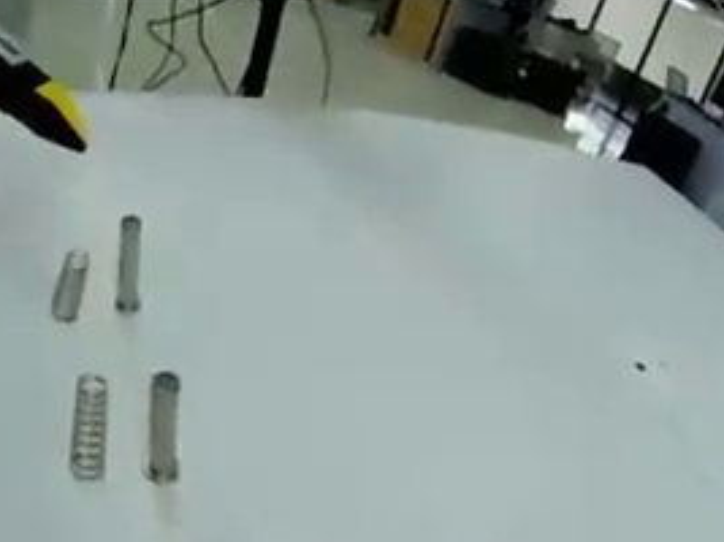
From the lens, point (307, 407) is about 29.3 cm away.
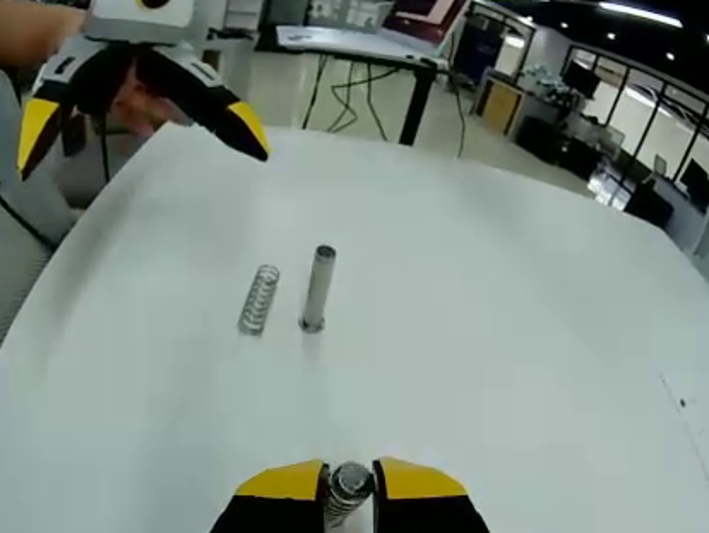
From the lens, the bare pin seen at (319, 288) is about 20.6 cm away.
